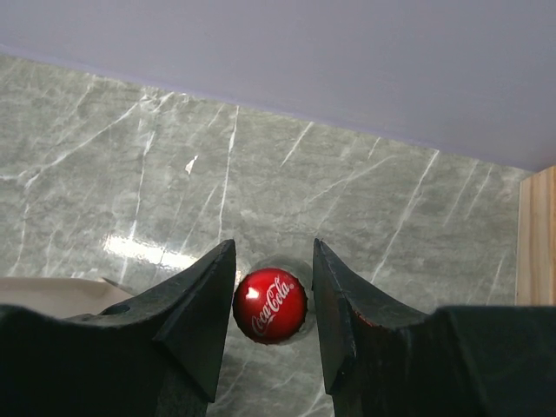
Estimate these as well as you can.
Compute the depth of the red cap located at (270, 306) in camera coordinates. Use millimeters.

It's about 121 millimeters away.

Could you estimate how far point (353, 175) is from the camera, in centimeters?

39.1 centimeters.

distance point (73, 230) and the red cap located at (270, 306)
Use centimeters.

I'd say 35.2 centimeters.

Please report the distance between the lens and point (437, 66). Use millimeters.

Depth: 284 millimeters.

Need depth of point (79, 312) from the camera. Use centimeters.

31.4 centimeters or so.

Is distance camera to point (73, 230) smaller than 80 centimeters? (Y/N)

Y

